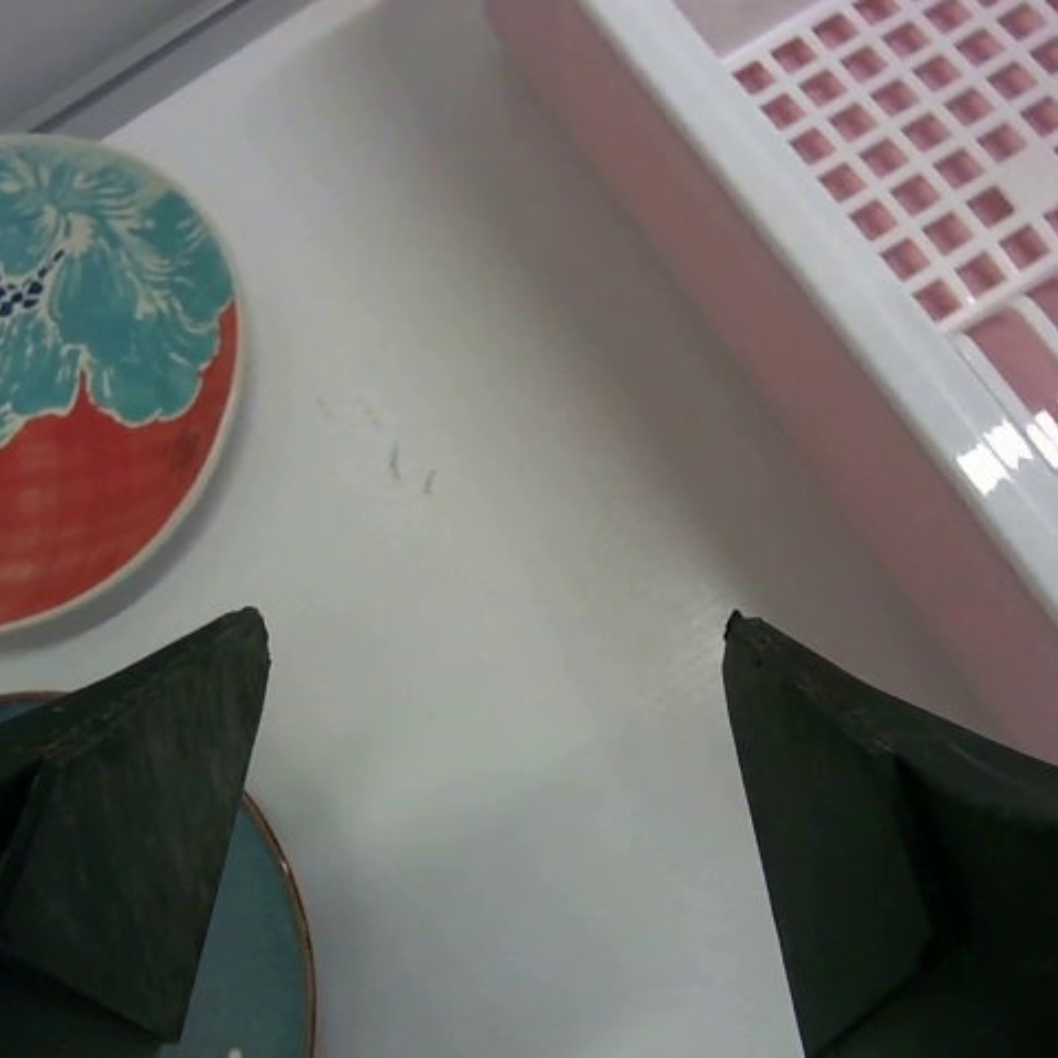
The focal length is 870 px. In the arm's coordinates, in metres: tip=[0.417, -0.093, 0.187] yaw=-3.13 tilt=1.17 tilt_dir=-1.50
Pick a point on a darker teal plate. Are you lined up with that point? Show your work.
Darker teal plate: pixel (252, 1001)
Where the gripper would land if lowered straight down: (585, 717)
Offset right in the image ≈ -0.115 m
Offset up in the image ≈ -0.094 m
Image right, in the arm's axes = (cos(yaw), sin(yaw)) = (cos(-3.13), sin(-3.13)) = (-1.000, -0.012)
Image up, in the arm's axes = (-sin(yaw), cos(yaw)) = (0.012, -1.000)
Move = offset right × image right + offset up × image up = -0.115 × (-1.000, -0.012) + (-0.094) × (0.012, -1.000) = (0.114, 0.095) m
Goal = tip + move = (0.417, -0.093) + (0.114, 0.095) = (0.531, 0.002) m
Distance to move = √(0.114² + 0.095²) = 0.148 m
Lined up (within 0.02 m)? 0.148 ≥ 0.02, so no
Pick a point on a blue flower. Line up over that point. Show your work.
Blue flower: pixel (23, 270)
Where the gripper would land if lowered straight down: (585, 717)
Offset right in the image ≈ -0.236 m
Offset up in the image ≈ 0.193 m
Image right, in the arm's axes = (cos(yaw), sin(yaw)) = (cos(-3.13), sin(-3.13)) = (-1.000, -0.012)
Image up, in the arm's axes = (-sin(yaw), cos(yaw)) = (0.012, -1.000)
Move = offset right × image right + offset up × image up = -0.236 × (-1.000, -0.012) + 0.193 × (0.012, -1.000) = (0.238, -0.190) m
Goal = tip + move = (0.417, -0.093) + (0.238, -0.190) = (0.655, -0.283) m
Distance to move = √(0.238² + (-0.190)²) = 0.305 m
Lined up before moving (within 0.02 m)? 0.305 ≥ 0.02, so no
